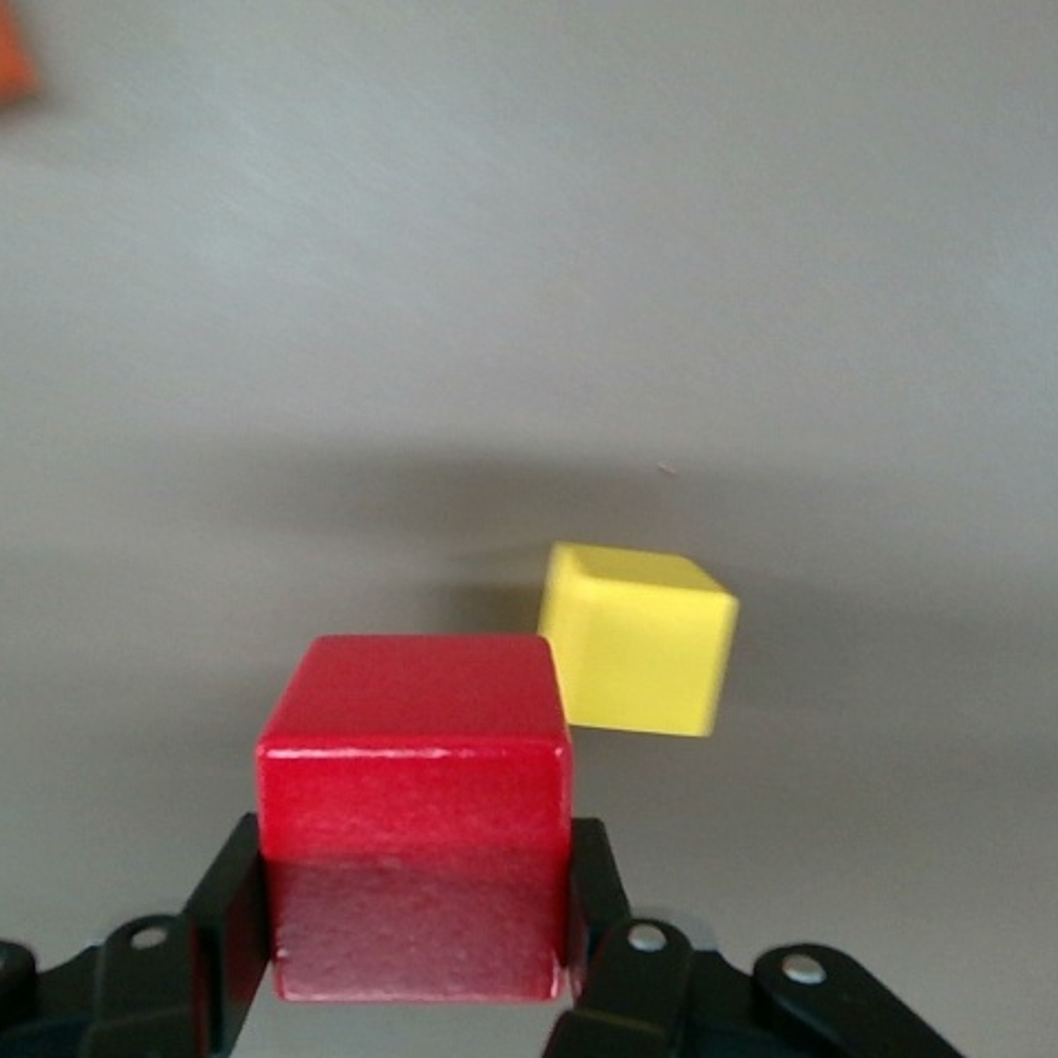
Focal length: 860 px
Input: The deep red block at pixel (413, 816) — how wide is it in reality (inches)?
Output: About 2.0 inches across.
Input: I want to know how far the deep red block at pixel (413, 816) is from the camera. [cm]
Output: It's roughly 13.5 centimeters from the lens.
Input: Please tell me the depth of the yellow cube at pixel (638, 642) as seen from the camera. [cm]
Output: Maybe 26.8 centimeters.
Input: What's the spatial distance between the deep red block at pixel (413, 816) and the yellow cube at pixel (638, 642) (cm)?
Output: I'd say 14.7 centimeters.
